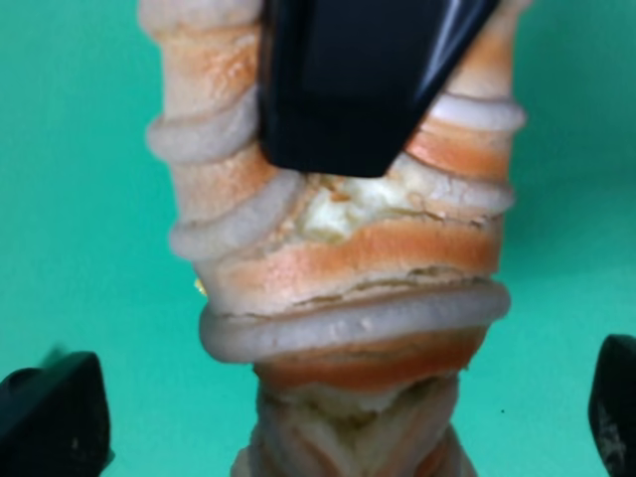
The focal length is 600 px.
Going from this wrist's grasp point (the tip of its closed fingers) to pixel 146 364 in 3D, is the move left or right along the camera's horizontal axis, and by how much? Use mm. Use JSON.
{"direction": "left", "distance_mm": 103}

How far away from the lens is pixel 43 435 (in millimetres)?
99

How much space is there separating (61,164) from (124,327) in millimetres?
112

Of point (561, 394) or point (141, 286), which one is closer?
point (561, 394)

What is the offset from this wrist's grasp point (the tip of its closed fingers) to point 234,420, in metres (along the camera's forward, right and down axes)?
(0.202, -0.052, 0.066)

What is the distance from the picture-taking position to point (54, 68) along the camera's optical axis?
39.0 centimetres

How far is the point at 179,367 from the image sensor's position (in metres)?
0.34

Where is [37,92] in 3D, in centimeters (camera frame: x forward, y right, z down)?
(38.9, -18.3, -9.6)

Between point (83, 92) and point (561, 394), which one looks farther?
point (83, 92)

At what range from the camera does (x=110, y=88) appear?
37.8cm

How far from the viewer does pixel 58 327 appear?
358 mm

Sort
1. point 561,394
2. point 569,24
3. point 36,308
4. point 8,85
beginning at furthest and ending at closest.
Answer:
point 8,85
point 36,308
point 569,24
point 561,394

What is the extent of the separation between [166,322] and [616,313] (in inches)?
9.32

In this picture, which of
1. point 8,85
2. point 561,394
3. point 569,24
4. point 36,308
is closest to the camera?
point 561,394

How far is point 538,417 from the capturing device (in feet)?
0.96

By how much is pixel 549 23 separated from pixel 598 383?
0.26m

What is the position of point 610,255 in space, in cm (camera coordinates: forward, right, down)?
(30.0, 14.2, 0.7)

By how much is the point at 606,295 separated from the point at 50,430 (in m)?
0.27

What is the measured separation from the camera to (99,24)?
0.39 m

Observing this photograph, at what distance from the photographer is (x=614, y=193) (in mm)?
305

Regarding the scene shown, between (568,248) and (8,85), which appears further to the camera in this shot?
(8,85)

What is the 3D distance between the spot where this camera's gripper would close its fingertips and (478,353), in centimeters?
19.8

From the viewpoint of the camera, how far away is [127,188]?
1.193 ft

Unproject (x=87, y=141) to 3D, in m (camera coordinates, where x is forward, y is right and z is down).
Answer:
(0.375, -0.146, -0.062)

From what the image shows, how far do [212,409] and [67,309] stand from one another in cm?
10.8

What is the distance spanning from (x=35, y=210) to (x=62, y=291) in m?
0.06

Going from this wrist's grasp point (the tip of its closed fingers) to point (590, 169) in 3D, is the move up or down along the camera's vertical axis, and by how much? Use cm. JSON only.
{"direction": "up", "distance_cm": 6.7}
